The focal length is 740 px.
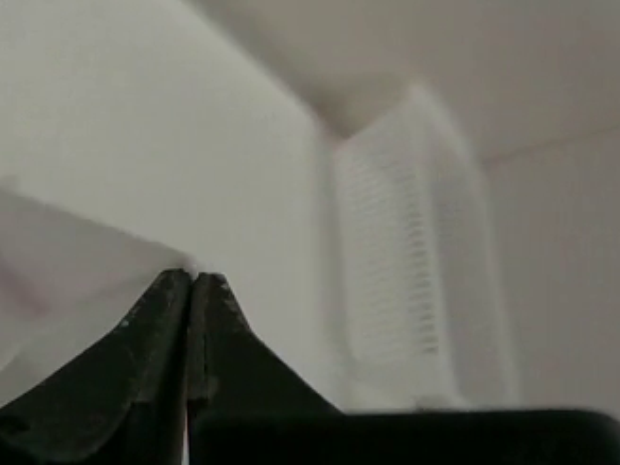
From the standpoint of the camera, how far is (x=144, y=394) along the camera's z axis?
8.5 cm

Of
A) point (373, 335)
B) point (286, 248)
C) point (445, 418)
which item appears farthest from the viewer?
point (373, 335)

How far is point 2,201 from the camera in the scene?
386 mm

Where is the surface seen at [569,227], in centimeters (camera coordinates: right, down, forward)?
(30.2, -0.7, 91.1)

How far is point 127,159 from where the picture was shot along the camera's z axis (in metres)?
0.49

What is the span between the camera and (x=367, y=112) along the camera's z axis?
82.5cm

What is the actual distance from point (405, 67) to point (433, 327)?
0.893ft

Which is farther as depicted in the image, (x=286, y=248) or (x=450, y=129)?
(x=450, y=129)

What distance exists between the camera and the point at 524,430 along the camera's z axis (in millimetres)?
35

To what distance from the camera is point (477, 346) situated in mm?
895

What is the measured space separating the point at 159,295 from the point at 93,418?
0.166 feet

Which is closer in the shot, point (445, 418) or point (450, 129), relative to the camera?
point (445, 418)

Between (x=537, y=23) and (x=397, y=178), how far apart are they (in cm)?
19.7

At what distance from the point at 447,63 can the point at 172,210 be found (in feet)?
1.25

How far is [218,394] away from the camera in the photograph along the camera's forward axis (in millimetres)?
85

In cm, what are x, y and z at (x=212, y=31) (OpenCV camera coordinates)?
(-8.5, -17.6, 63.4)

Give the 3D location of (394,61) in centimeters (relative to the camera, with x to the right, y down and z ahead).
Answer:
(8.5, -17.6, 76.9)

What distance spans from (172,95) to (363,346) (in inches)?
13.00

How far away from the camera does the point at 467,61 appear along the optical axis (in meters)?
0.78

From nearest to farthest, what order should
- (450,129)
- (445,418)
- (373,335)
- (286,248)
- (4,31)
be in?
1. (445,418)
2. (4,31)
3. (286,248)
4. (373,335)
5. (450,129)

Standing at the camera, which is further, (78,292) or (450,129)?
(450,129)

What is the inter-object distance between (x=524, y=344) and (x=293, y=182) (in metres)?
0.36

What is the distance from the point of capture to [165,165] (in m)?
0.53
